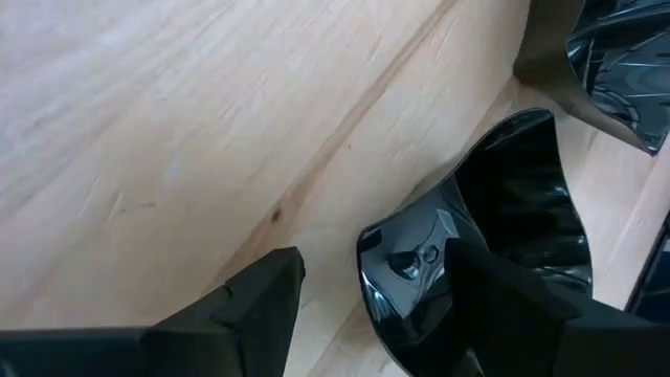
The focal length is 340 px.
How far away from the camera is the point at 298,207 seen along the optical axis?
10.5 cm

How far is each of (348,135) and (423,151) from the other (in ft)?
0.11

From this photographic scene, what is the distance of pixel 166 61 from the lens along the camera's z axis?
0.276 ft

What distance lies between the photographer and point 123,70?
8.0 cm

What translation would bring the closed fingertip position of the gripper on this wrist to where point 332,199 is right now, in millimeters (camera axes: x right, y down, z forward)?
(-12, -17, 0)

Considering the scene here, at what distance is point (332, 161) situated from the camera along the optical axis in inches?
4.28

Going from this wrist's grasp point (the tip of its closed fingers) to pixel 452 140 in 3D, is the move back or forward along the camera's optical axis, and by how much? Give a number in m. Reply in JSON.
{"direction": "forward", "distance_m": 0.023}

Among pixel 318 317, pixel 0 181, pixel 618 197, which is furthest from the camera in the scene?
pixel 618 197

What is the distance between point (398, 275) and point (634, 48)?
0.15m

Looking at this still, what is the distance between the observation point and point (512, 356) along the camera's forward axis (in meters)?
0.07

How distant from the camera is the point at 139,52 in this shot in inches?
3.20

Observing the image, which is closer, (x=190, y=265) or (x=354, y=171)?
(x=190, y=265)

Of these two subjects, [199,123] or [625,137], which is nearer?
[199,123]

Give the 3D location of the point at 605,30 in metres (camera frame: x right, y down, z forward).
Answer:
(0.117, -0.071, 0.147)

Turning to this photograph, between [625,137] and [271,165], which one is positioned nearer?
[271,165]

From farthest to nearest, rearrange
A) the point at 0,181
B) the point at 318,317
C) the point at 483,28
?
the point at 483,28, the point at 318,317, the point at 0,181

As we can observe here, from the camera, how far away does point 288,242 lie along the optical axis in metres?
0.10

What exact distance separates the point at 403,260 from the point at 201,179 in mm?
71

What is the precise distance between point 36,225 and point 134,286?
0.082ft

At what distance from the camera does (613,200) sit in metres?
0.20

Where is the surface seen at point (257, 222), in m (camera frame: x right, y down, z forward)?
(-0.023, 0.009, 0.099)

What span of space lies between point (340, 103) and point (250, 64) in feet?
0.10

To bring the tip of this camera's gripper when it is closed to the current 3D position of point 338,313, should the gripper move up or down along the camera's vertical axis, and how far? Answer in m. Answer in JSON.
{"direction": "down", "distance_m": 0.022}

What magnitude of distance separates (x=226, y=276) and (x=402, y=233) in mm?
60

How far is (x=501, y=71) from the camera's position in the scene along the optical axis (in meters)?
0.14

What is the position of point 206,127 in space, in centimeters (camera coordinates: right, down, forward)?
(-3.5, -1.7, 9.0)

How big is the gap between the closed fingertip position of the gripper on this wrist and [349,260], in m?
0.009
